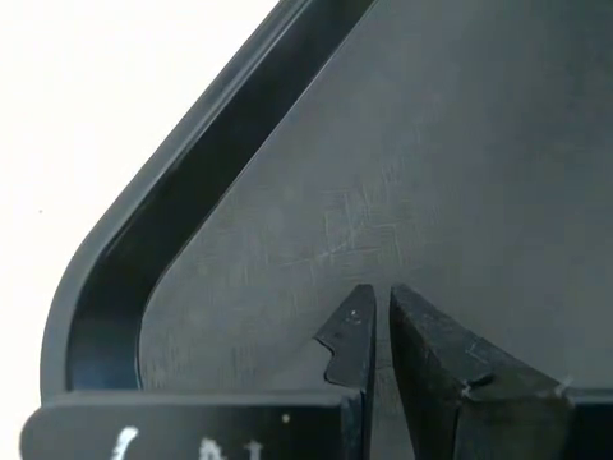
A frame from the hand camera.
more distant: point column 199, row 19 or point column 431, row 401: point column 199, row 19
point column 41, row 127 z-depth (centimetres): 17.9
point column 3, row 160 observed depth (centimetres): 17.8
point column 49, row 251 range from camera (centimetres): 16.7
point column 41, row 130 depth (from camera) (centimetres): 17.9
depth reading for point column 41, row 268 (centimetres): 16.6
